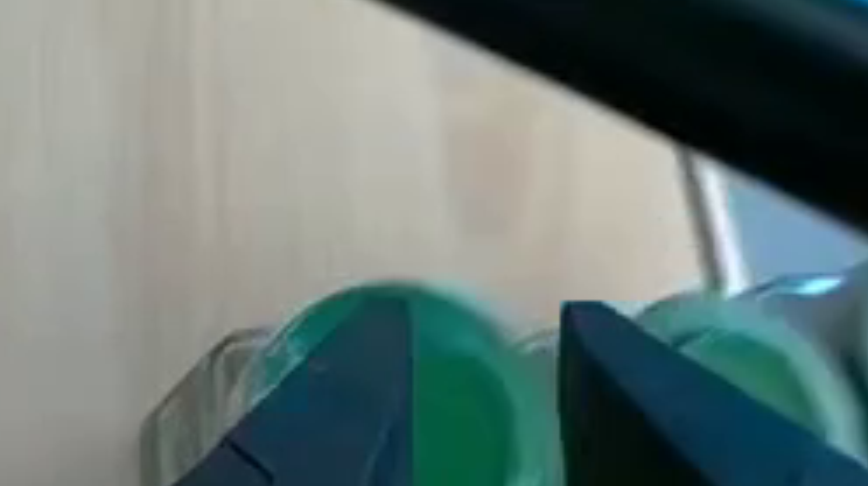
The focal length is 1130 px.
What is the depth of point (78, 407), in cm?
23.9
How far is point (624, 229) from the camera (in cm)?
30.0
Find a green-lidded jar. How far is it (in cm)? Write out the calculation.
Pixel: (726, 333)
Opposite edges: (666, 297), (861, 414)
Size in pixels = sqrt((861 - 666)^2 + (414 - 297)^2) = 227 px
Real size: about 3.7 cm
Depth = focal length * real size / size in pixels = 1130 * 3.7 / 227 = 18.4 cm
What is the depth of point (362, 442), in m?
0.074
